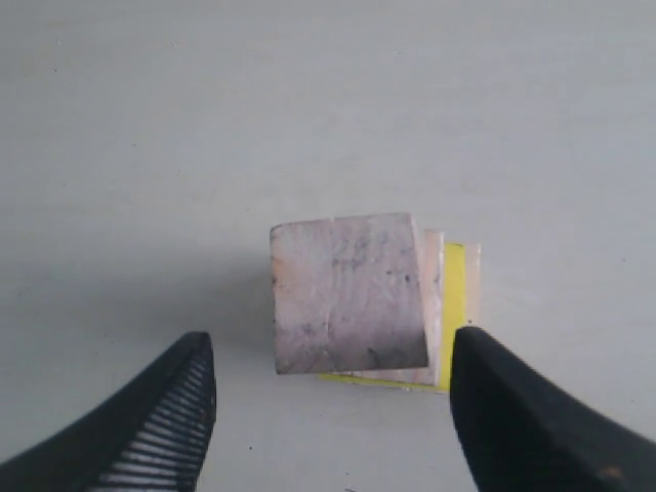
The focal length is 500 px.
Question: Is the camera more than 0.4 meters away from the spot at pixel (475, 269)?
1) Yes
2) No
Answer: 2)

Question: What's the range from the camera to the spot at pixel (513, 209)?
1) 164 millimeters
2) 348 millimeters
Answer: 2)

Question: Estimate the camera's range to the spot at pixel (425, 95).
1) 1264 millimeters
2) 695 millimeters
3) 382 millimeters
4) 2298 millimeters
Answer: 3)

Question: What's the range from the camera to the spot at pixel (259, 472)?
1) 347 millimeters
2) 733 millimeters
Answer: 1)

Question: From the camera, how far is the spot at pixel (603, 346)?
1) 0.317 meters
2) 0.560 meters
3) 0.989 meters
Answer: 1)

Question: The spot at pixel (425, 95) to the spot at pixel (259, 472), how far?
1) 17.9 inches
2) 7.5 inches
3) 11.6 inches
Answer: 3)

